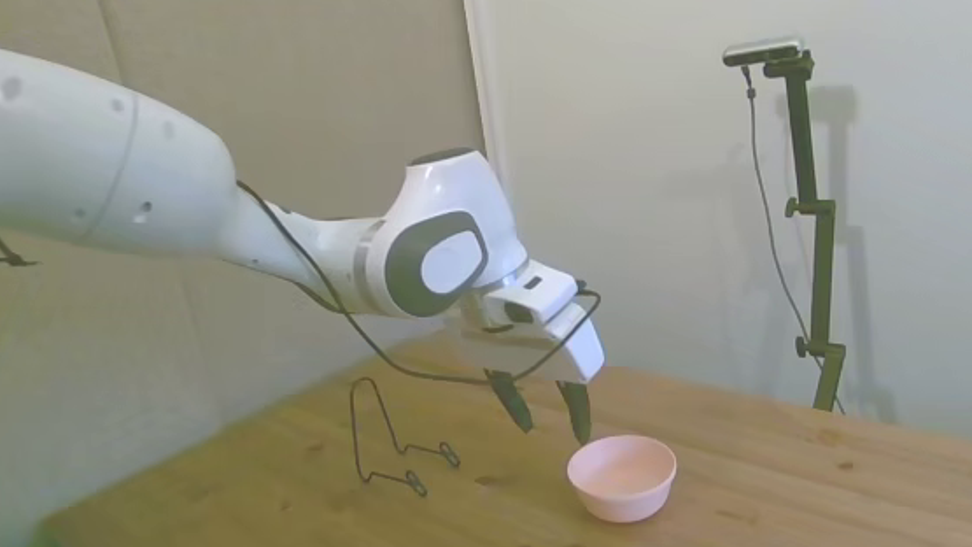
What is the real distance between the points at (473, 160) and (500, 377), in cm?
26.7
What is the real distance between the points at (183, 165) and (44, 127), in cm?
7.6
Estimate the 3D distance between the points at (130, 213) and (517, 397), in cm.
47.7
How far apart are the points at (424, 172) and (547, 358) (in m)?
0.225
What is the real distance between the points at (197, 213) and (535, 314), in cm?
31.0
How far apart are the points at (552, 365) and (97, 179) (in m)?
0.433
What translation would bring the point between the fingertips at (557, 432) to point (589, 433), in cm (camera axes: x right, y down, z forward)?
3.4, -0.7, -3.3
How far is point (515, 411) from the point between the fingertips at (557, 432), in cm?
5.5
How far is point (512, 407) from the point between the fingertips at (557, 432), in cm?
6.0
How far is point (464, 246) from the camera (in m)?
0.624
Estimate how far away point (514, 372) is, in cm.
80.2
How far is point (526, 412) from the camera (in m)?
0.816
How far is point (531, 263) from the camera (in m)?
0.715
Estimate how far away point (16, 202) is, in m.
0.402
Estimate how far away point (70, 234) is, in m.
0.433
